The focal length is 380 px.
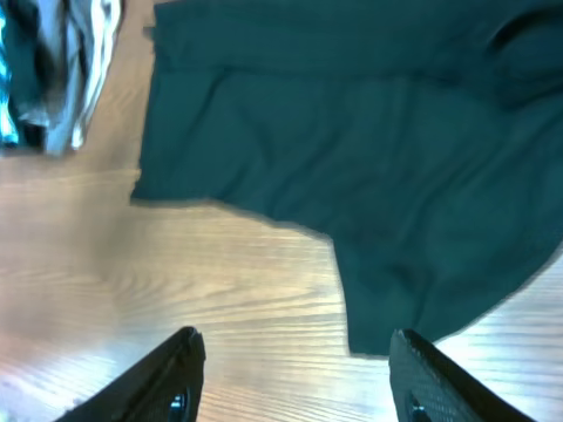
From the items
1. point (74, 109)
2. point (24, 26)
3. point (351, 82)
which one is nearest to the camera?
point (351, 82)

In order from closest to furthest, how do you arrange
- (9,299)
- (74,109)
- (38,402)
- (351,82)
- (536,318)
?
(536,318) → (351,82) → (74,109) → (38,402) → (9,299)

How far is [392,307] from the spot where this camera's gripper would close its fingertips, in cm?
29.6

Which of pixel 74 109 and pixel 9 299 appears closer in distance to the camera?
pixel 74 109

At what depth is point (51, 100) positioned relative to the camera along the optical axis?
1.896ft

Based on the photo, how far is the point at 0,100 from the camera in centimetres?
54.8

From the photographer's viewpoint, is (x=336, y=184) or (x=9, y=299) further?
(x=9, y=299)

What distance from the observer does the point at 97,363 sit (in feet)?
1.932

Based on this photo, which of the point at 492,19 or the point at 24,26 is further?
the point at 24,26

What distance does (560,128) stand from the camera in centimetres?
30.5

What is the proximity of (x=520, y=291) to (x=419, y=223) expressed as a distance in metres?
0.101

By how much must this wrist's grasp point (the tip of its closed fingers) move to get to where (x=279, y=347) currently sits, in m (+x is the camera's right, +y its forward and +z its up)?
(-0.005, 0.335, -0.120)

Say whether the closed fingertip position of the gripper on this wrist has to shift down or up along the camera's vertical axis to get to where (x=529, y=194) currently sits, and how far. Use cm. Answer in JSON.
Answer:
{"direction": "up", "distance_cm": 4.9}

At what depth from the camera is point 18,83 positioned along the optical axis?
539 mm

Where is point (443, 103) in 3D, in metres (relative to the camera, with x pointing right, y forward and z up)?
(0.154, 0.353, 0.102)

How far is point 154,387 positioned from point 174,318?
18.81 inches

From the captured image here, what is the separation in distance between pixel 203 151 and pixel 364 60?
0.758 feet

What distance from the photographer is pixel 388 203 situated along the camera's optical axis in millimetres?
375

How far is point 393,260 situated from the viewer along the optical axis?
0.369m

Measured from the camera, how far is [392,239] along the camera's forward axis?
371 mm

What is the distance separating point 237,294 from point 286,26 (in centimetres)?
32.6

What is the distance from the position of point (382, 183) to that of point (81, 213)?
49.8cm

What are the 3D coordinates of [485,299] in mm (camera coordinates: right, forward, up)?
(179, 326, -78)

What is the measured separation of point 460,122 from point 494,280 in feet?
0.479

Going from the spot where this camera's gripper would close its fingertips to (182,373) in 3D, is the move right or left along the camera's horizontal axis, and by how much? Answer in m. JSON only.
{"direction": "left", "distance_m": 0.024}

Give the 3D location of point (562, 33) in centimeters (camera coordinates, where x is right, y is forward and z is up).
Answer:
(23.6, 30.6, 14.9)

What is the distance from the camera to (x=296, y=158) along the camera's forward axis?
0.430 m
